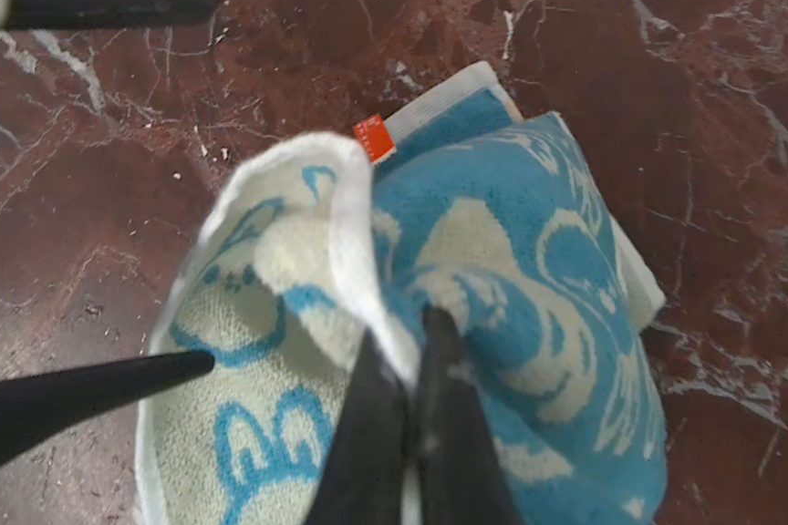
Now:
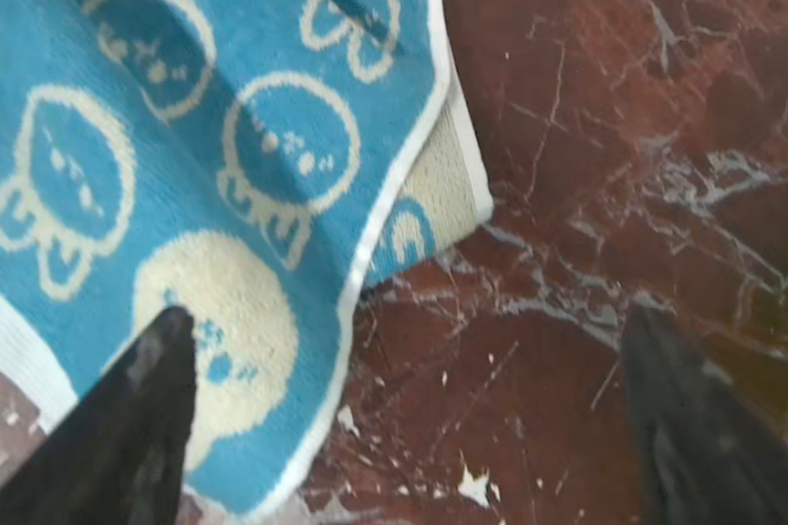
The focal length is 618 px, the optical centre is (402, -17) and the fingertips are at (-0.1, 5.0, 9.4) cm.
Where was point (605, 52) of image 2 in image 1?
[727, 156]
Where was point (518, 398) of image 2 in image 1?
[693, 467]
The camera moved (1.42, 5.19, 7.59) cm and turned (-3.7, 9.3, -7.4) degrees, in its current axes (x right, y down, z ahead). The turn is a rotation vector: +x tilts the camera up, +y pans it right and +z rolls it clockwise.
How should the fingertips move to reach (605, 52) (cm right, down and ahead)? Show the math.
In image 1: (727, 156)
Lens distortion: small, but non-square pixels can throw off triangulation
Depth by eye ≈ 27.7 cm
Right of the camera ≈ 9.1 cm
Down from the camera ≈ 2.9 cm
From the fingertips = (right, down, depth) - fingertips = (9.1, 2.9, 27.7) - (-0.1, 5.0, 9.4) = (9.2, -2.1, 18.3) cm
Between the fingers? no
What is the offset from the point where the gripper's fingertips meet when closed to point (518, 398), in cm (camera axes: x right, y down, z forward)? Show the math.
In image 1: (693, 467)
Lens distortion: small
Without the rotation = (693, 467) rotated by (3.7, -9.3, 7.4) degrees = (514, 407)
Disparity in y = 407 - 398 = 9 px, too small to triangulate
Depth by eye ≈ 22.6 cm
Right of the camera ≈ 4.3 cm
Down from the camera ≈ 14.3 cm
From the fingertips = (right, down, depth) - fingertips = (4.3, 14.3, 22.6) - (-0.1, 5.0, 9.4) = (4.4, 9.3, 13.2) cm
Between the fingers? no
